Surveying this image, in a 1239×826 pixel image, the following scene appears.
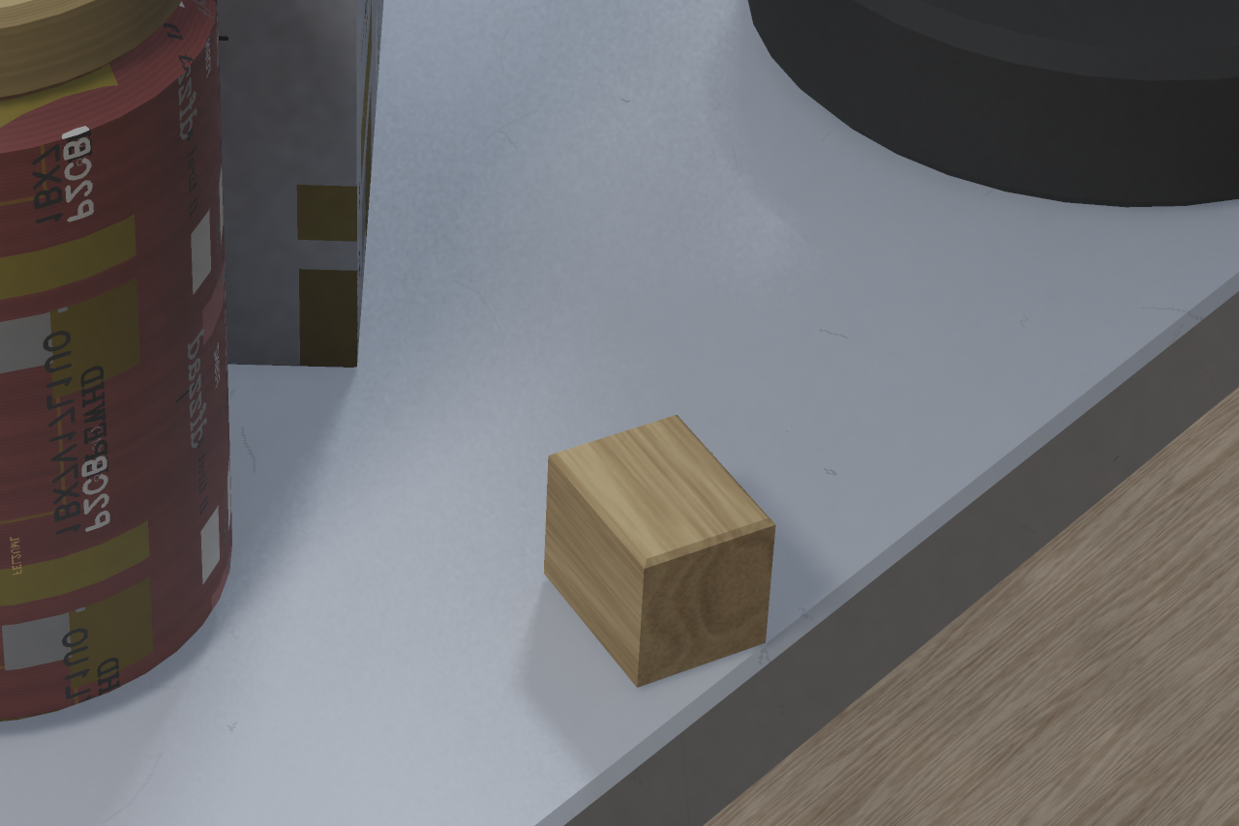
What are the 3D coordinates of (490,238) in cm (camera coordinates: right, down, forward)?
(-2.4, -3.2, 71.0)

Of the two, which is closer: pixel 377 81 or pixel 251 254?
pixel 251 254

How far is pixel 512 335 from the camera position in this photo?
68.8 cm

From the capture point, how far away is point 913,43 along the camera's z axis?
71.6 cm

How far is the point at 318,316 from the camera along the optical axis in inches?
26.39

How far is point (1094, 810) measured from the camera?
191.9 cm

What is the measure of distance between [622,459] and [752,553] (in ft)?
0.087

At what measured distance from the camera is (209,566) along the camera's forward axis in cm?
61.1

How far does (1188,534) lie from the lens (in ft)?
6.858

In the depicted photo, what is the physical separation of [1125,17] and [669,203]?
9.1 centimetres

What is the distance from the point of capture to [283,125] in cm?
64.5

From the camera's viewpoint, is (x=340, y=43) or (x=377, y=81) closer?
(x=340, y=43)

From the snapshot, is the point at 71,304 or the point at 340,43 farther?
the point at 340,43

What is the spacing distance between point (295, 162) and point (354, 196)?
12mm

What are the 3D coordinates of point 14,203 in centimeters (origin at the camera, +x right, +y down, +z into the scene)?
(-8.4, -2.9, 53.8)

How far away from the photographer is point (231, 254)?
662mm
